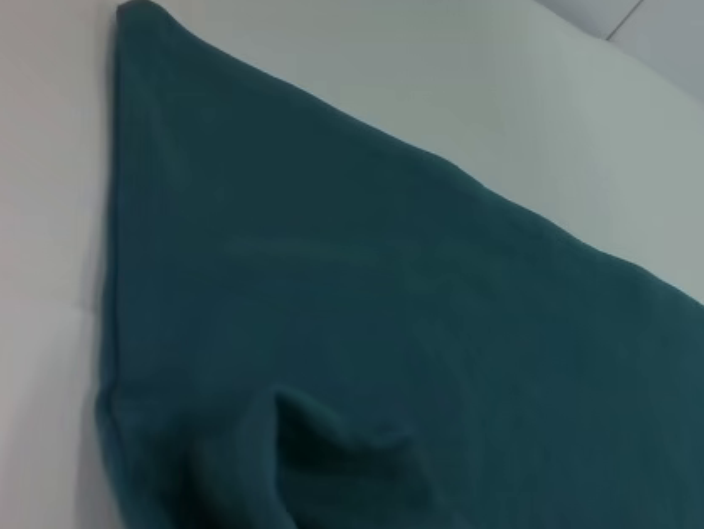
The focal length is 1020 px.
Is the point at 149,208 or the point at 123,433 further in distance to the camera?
the point at 149,208

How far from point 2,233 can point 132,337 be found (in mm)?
51

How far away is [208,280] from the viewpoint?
36.1 cm

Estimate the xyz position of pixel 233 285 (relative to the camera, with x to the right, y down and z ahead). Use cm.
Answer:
(-4.2, 0.8, 36.8)

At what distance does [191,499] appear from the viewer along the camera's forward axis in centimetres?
28.9

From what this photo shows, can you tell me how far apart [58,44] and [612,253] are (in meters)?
0.33

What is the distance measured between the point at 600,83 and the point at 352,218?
1.442ft

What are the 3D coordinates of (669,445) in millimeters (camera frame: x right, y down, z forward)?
(149, 85, 477)

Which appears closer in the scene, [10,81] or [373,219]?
[10,81]

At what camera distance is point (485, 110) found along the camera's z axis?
0.64 meters

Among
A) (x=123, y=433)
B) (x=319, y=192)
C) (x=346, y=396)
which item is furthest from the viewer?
(x=319, y=192)

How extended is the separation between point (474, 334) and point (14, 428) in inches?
8.73

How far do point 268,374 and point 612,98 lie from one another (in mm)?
552

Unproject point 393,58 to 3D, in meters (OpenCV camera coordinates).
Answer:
(0.024, -0.121, 0.608)

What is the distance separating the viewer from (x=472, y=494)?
364mm

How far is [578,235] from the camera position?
58.8 centimetres

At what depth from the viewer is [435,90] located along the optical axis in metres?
0.61

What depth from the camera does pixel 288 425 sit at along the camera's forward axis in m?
0.33

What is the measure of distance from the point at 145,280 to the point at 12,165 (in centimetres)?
5.8

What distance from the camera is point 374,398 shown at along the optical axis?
36.9cm

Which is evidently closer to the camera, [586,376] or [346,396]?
[346,396]

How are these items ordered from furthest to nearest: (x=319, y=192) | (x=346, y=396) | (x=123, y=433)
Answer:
(x=319, y=192), (x=346, y=396), (x=123, y=433)

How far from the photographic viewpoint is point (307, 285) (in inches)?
15.53
